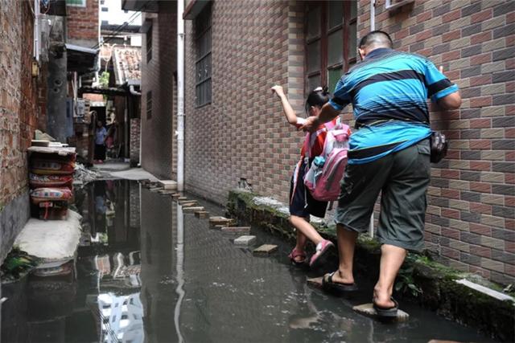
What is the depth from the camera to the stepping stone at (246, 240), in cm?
587.9
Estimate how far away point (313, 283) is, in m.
4.121
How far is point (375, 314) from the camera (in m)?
3.355
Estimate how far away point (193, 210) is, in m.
8.789
